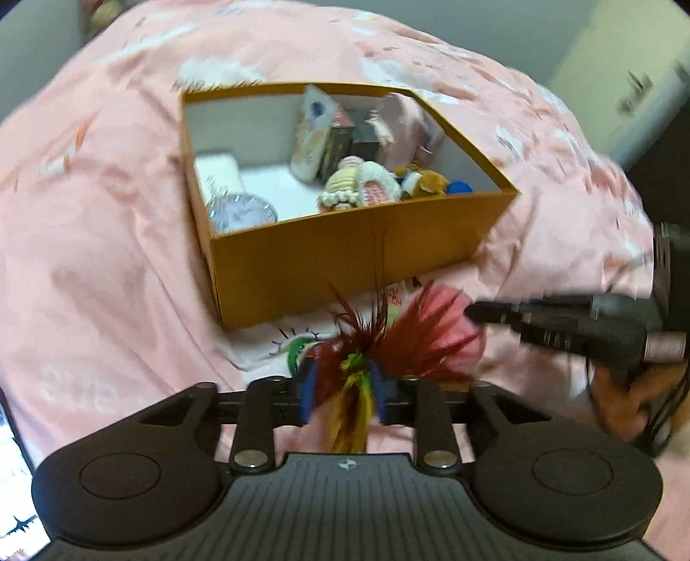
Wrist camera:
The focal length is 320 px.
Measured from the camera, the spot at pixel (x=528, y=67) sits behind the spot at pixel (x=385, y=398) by 64.6 inches.
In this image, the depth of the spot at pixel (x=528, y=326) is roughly 7.0 inches.
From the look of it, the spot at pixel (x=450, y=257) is 13.0 inches from the camera.
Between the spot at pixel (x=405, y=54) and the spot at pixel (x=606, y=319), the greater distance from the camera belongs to the spot at pixel (x=405, y=54).
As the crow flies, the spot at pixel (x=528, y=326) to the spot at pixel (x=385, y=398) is 5.0 inches.
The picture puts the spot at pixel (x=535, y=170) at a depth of 18.5 inches.
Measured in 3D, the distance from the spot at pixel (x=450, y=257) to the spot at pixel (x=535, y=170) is 12.3 inches.
